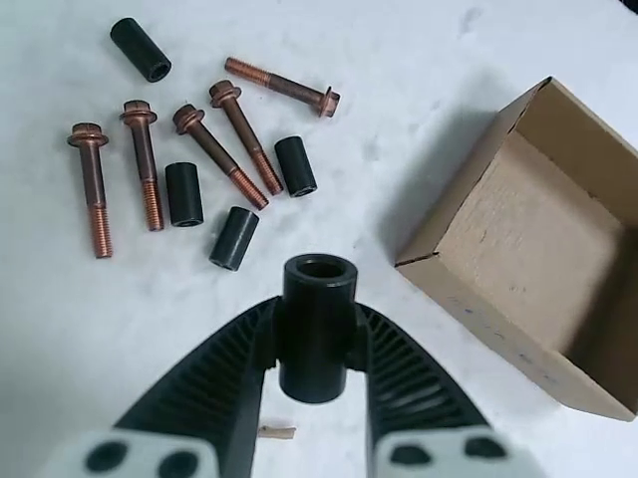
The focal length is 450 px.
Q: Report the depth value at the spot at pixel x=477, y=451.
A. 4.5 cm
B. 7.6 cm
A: B. 7.6 cm
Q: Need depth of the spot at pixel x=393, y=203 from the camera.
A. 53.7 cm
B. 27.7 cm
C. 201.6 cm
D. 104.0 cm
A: B. 27.7 cm
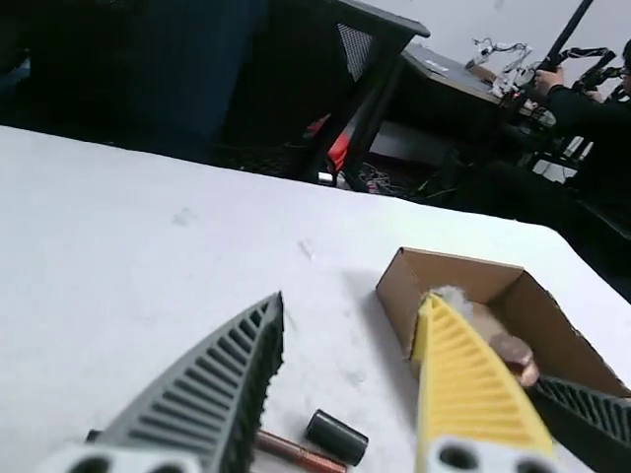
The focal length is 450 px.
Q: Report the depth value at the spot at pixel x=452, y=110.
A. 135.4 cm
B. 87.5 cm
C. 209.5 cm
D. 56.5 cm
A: C. 209.5 cm
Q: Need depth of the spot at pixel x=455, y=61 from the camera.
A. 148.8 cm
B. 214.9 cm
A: B. 214.9 cm
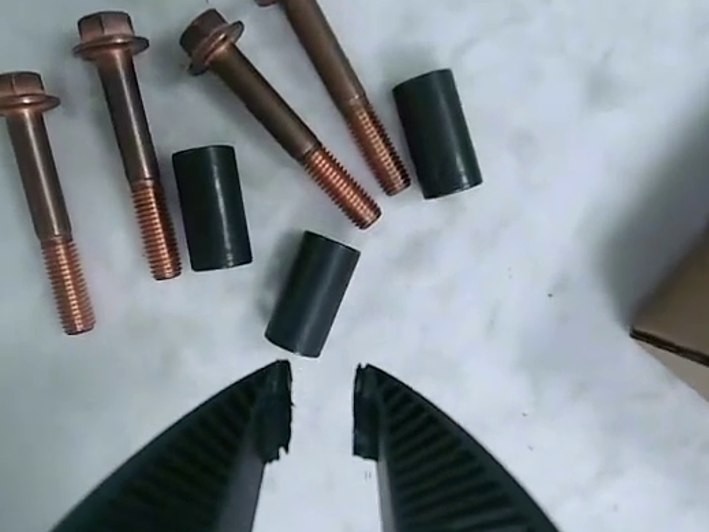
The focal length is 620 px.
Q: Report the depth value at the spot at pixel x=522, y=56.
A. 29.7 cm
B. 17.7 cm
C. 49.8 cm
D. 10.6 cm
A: B. 17.7 cm
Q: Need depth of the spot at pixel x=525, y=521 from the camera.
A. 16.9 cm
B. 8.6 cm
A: B. 8.6 cm
